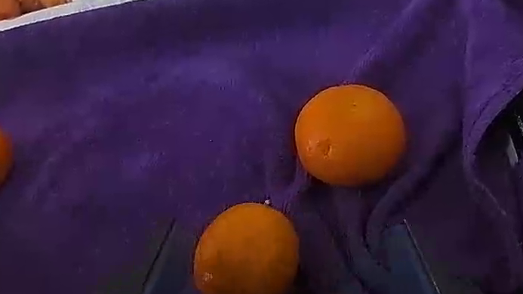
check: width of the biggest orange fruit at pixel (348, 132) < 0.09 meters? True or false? True.
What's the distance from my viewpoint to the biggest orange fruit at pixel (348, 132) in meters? 0.158 meters.
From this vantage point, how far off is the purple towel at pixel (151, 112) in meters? 0.228 meters.
